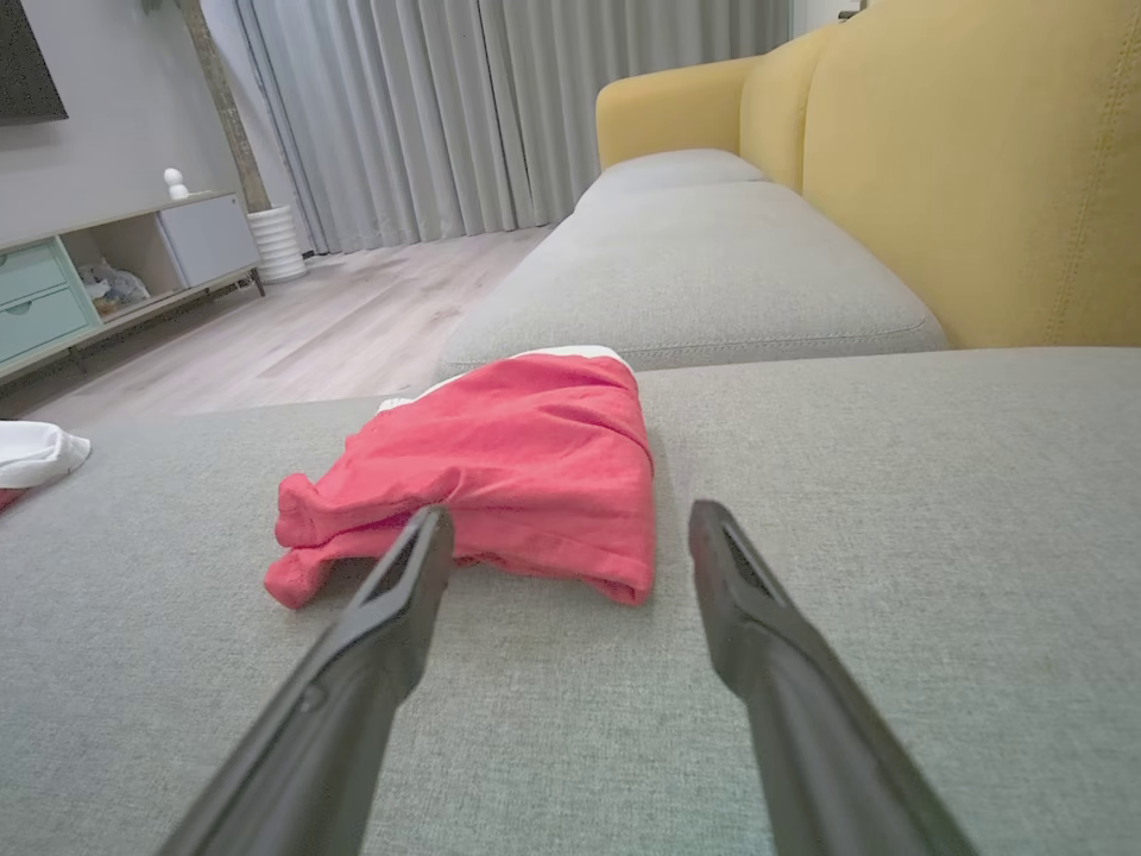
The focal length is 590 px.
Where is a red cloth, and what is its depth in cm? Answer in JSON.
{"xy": [511, 447], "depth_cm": 25.0}
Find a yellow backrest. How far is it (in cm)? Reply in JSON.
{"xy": [1061, 152], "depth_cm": 46.3}
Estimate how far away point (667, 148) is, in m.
2.504
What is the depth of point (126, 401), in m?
1.799
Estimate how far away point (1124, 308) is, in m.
0.474
